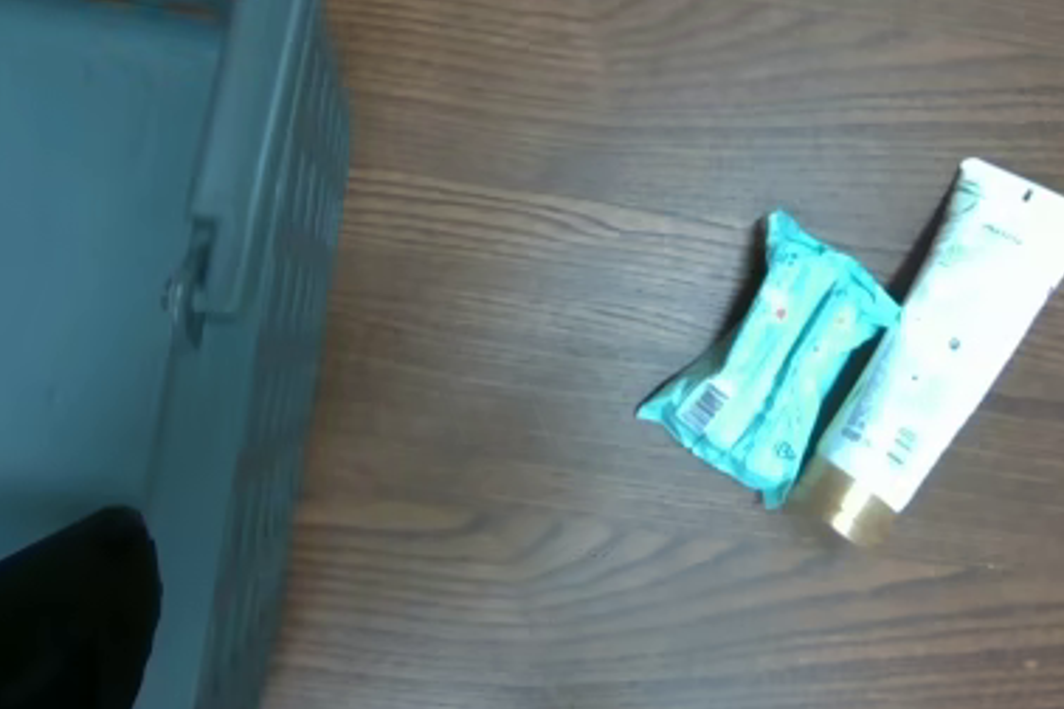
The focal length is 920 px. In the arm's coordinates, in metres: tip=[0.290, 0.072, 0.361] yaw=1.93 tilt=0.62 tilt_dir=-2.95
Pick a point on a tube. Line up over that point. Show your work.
Tube: at (1017, 232)
Where the gripper would land: (535, 412)
Error right in the image ~ 0.241 m
Error up in the image ~ 0.091 m
Image right, in the arm's axes = (cos(yaw), sin(yaw)) = (cos(1.93), sin(1.93)) = (-0.352, 0.936)
Image up, in the arm's axes = (-sin(yaw), cos(yaw)) = (-0.936, -0.352)
Move = error right * image right + error up * image up = 0.241 * (-0.352, 0.936) + 0.091 * (-0.936, -0.352) = (-0.170, 0.194) m
Target = tip + move = (0.290, 0.072) + (-0.170, 0.194) = (0.120, 0.266) m
Distance to move = sqrt((-0.170)**2 + 0.194**2) = 0.258 m
Lined up before the move (within 0.02 m)? 0.258 >= 0.02, so no
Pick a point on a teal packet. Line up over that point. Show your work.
Teal packet: at (736, 406)
Where the gripper would land: (535, 412)
Error right in the image ~ 0.097 m
Error up in the image ~ 0.004 m
Image right, in the arm's axes = (cos(yaw), sin(yaw)) = (cos(1.93), sin(1.93)) = (-0.352, 0.936)
Image up, in the arm's axes = (-sin(yaw), cos(yaw)) = (-0.936, -0.352)
Move = error right * image right + error up * image up = 0.097 * (-0.352, 0.936) + 0.004 * (-0.936, -0.352) = (-0.038, 0.089) m
Target = tip + move = (0.290, 0.072) + (-0.038, 0.089) = (0.252, 0.161) m
Distance to move = sqrt((-0.038)**2 + 0.089**2) = 0.097 m
Lined up before the move (within 0.02 m)? 0.097 >= 0.02, so no
